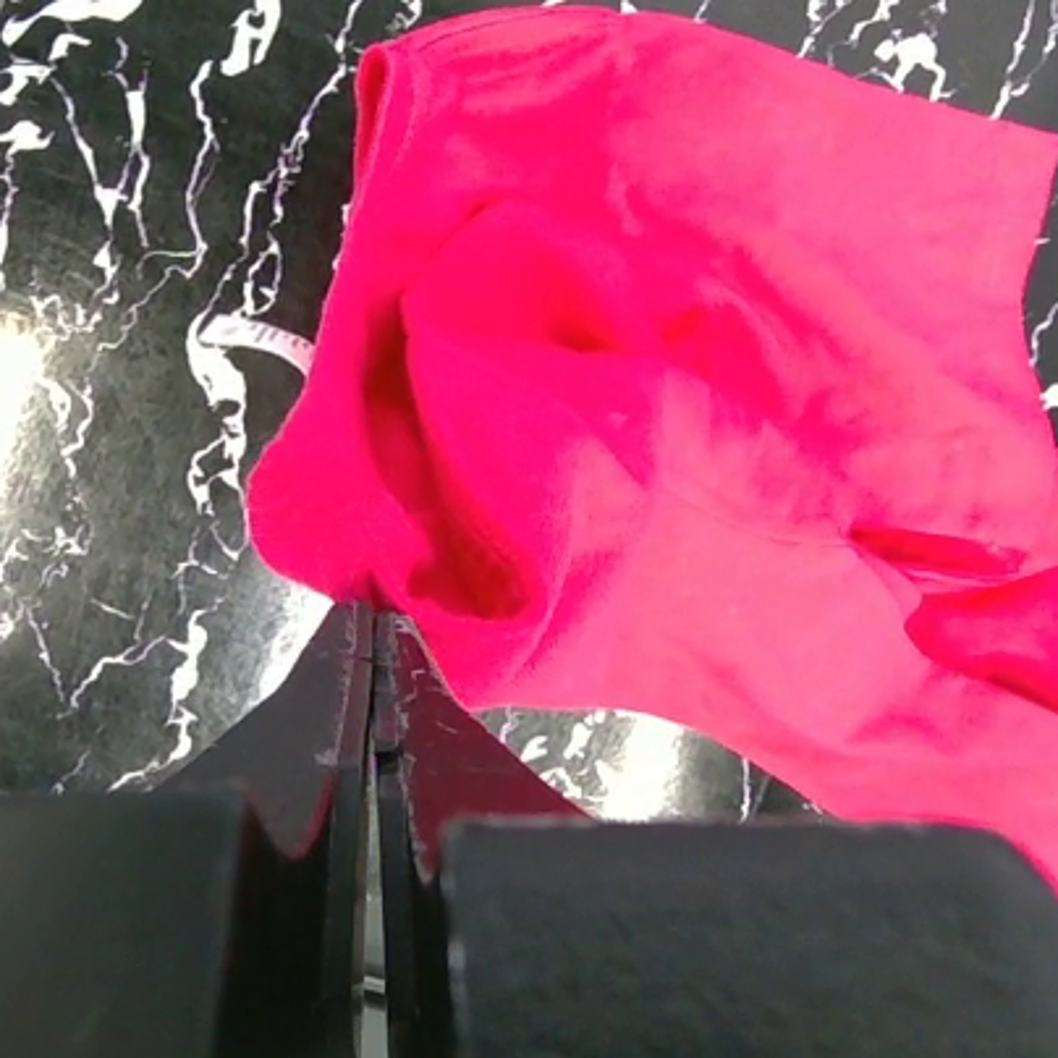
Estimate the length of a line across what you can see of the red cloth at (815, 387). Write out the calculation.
Actual size ≈ 24.4 cm
Endpoints: (707, 730), (907, 98)
Size in the image = sqrt((907 - 707)^2 + (730 - 98)^2) = 663 px
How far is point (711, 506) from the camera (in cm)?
35.4
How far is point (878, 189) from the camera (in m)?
0.370
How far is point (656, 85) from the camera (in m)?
0.357
